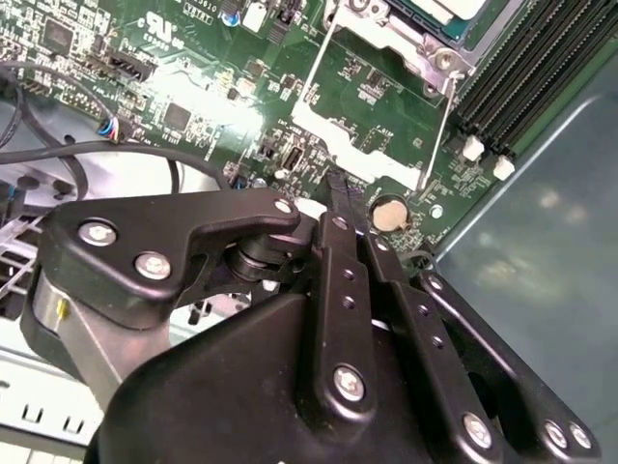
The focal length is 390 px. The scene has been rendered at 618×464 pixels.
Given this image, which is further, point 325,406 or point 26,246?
point 26,246

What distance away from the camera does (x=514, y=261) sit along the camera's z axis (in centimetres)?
18.0

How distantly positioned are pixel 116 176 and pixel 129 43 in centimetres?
7.8

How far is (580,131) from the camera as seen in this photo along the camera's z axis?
0.17 metres

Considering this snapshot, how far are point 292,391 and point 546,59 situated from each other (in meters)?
0.19

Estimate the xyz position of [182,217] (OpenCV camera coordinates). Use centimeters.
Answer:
(-2.8, -0.3, 8.7)

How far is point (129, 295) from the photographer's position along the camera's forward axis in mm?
64

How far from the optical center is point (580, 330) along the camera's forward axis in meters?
0.24

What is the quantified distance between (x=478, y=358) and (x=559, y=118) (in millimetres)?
147

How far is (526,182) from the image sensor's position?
19.2 cm

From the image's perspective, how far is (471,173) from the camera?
8.12 inches

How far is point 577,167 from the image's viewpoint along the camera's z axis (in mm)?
169

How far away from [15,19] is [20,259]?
0.351 ft

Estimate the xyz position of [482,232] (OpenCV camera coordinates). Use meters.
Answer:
(0.094, 0.001, 0.206)

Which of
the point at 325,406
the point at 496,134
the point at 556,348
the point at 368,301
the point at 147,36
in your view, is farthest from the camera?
the point at 556,348

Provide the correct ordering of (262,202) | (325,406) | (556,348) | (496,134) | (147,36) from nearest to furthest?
(325,406) → (262,202) → (147,36) → (496,134) → (556,348)

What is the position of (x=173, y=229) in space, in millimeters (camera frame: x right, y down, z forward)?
(-29, 0, 82)

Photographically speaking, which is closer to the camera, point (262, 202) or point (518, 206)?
point (262, 202)

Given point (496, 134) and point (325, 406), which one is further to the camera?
point (496, 134)

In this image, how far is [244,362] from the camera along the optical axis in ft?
0.22

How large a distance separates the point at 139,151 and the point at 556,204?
19.8 cm

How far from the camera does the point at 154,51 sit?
17.2 cm

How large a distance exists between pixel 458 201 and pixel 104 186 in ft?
0.67
